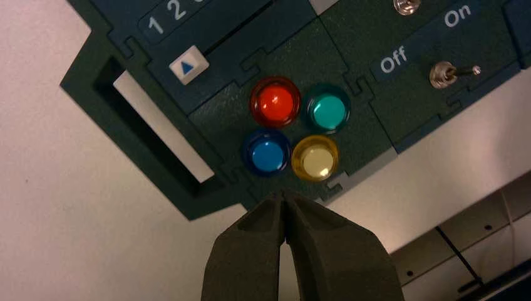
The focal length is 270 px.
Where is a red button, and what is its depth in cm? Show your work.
Position in the image: (276, 103)
Opposite edges: (275, 76), (275, 127)
Size in pixels = 127 − 76 = 51 px
True size ≈ 3.1 cm
Distance from the camera = focal length × true size / size in pixels = 270 × 3.1 / 51 = 16.4 cm
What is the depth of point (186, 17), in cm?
15.2
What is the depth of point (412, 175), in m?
0.295
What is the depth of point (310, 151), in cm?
17.4
